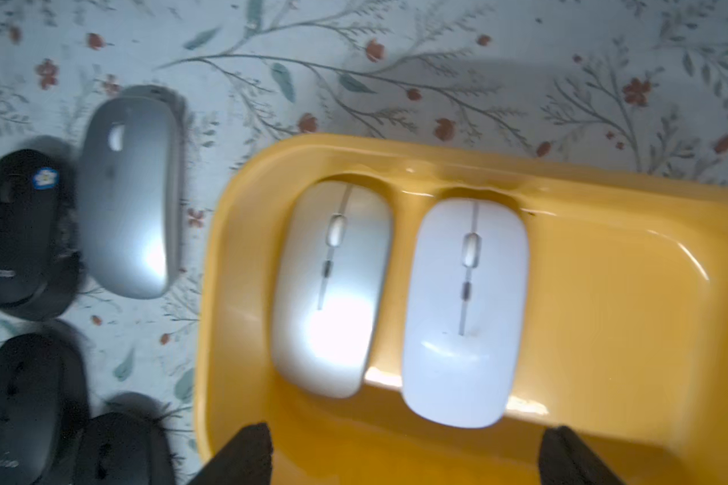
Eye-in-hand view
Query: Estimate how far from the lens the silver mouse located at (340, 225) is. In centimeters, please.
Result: The estimated depth of the silver mouse located at (340, 225) from the camera is 19.4 cm.
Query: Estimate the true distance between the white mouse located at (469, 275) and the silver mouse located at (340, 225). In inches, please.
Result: Straight-line distance, the white mouse located at (469, 275) to the silver mouse located at (340, 225): 2.7 in.
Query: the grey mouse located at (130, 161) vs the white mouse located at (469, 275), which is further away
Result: When the grey mouse located at (130, 161) and the white mouse located at (469, 275) are compared by camera distance, the farther is the grey mouse.
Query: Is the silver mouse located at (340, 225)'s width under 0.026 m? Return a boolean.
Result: false
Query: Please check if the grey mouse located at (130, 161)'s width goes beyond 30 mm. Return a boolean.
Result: true
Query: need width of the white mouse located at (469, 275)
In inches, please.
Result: The span of the white mouse located at (469, 275) from edge to edge is 2.2 in.
